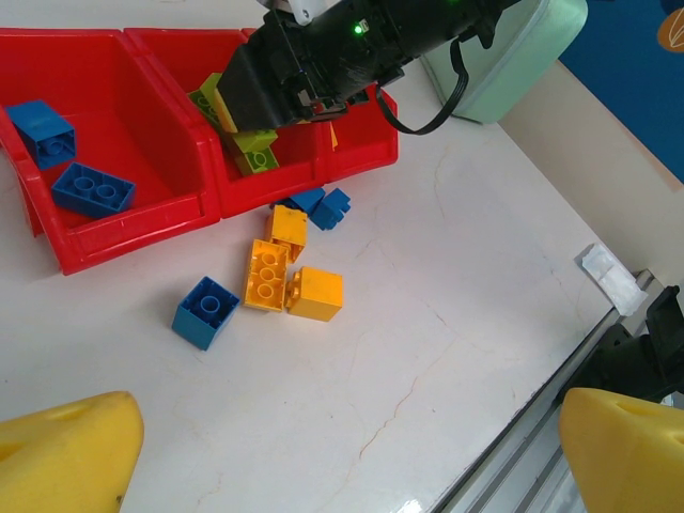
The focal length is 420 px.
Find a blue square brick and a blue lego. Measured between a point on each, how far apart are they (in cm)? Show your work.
Blue square brick: pixel (83, 189), depth ≈ 31.8 cm
Blue lego: pixel (48, 138), depth ≈ 31.6 cm
Gap across the image ≈ 4.7 cm
Depth gap = 31.8 - 31.6 = 0.2 cm
Distance = √(gap across the image² + depth gap²) = √(4.7² + 0.2²) = 4.7 cm
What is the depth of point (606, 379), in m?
0.480
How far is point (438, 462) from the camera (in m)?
0.351
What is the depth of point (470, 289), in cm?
48.7
